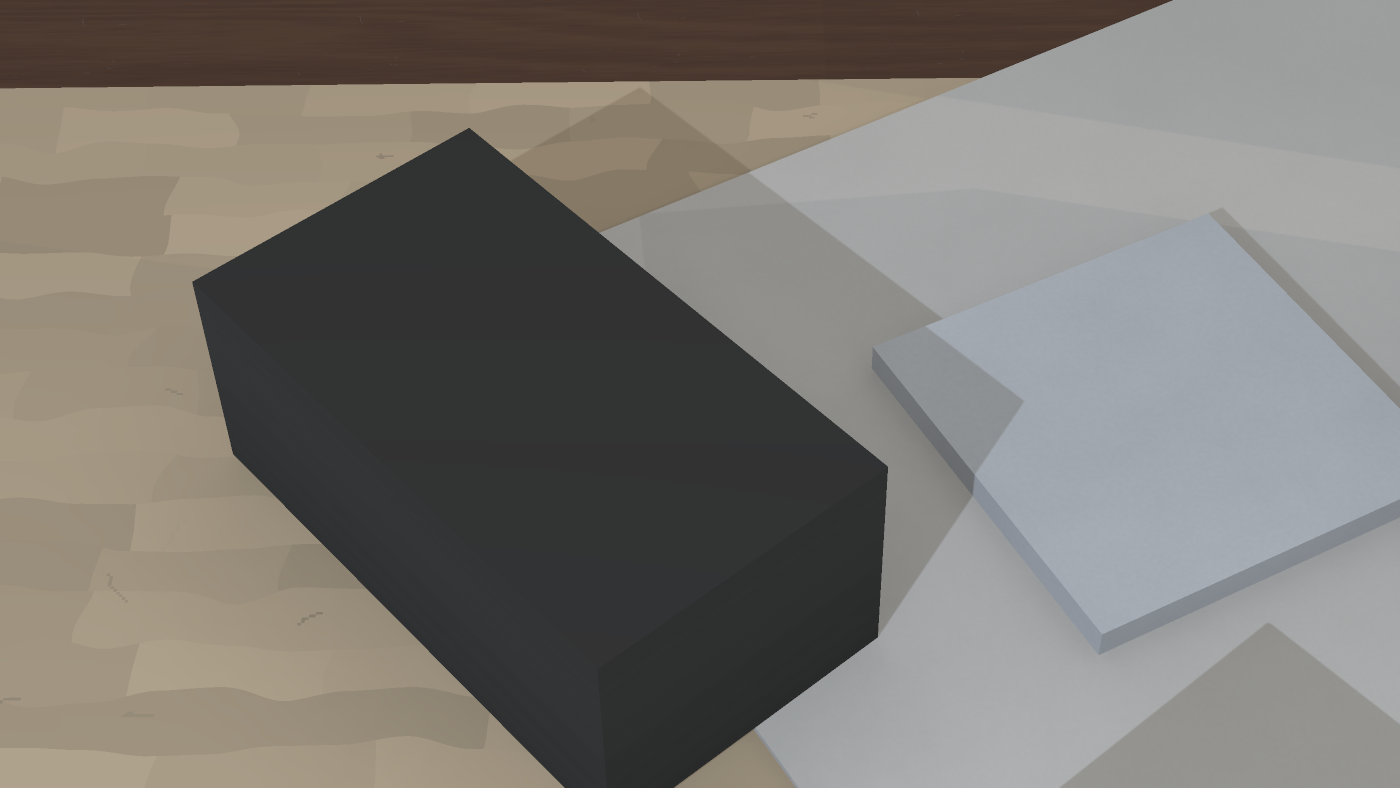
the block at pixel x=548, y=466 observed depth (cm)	38.9
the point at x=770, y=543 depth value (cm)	37.8
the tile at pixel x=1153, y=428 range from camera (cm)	44.4
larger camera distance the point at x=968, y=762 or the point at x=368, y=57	point at x=368, y=57
